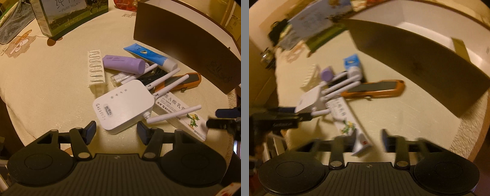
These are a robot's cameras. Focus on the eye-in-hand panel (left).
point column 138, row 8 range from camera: 20 centimetres.
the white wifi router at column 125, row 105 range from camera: 16 centimetres.
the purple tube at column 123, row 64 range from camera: 19 centimetres.
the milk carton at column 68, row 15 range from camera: 26 centimetres.
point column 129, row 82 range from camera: 17 centimetres.
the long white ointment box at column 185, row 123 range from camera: 16 centimetres.
